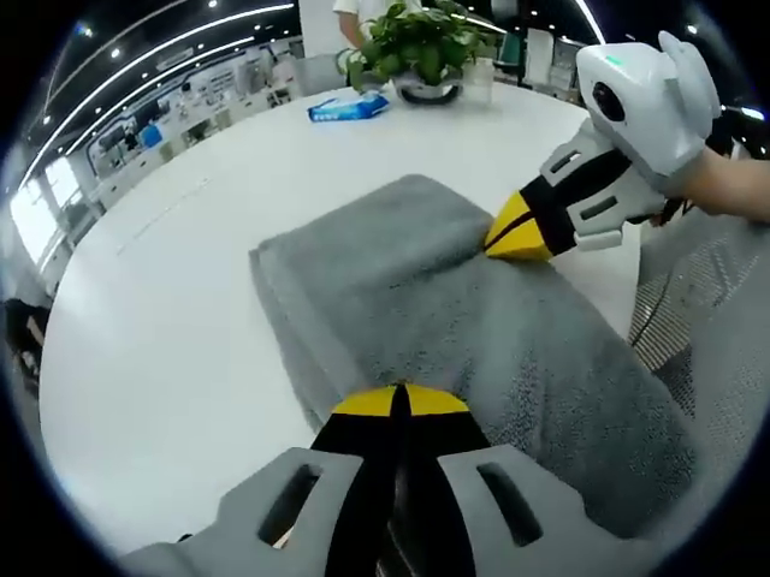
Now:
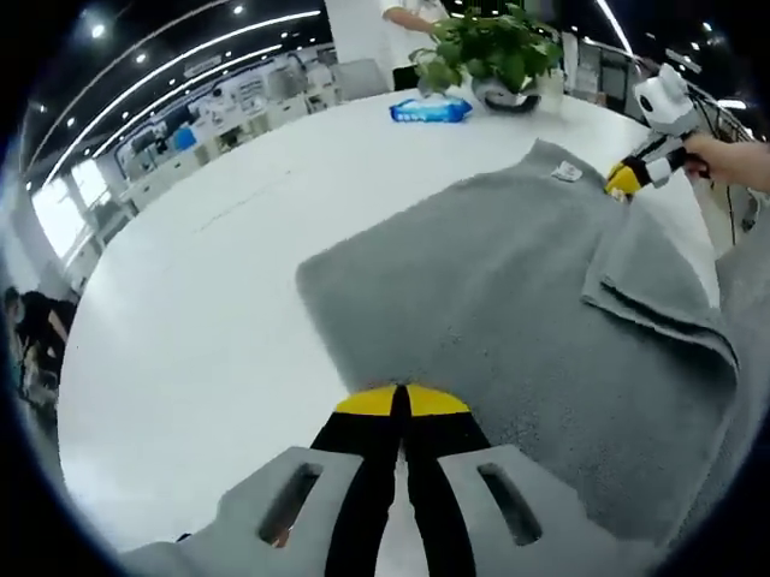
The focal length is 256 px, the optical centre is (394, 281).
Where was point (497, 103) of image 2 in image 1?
[417, 97]
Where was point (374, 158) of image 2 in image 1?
[271, 162]
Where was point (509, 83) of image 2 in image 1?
[424, 76]
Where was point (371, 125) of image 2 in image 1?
[293, 127]
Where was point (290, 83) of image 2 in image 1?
[254, 78]
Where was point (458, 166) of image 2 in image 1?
[330, 164]
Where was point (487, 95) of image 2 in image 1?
[407, 89]
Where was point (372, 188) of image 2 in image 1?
[252, 191]
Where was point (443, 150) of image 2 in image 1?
[329, 149]
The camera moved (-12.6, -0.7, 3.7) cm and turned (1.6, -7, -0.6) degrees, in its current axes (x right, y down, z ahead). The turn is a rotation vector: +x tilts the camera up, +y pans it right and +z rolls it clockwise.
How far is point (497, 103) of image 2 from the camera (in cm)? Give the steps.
In image 1: (417, 97)
Lens distortion: too large to triangulate
Estimated depth ≈ 47.3 cm
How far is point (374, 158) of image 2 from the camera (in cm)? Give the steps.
In image 1: (271, 162)
Lens distortion: too large to triangulate
Estimated depth ≈ 33.9 cm
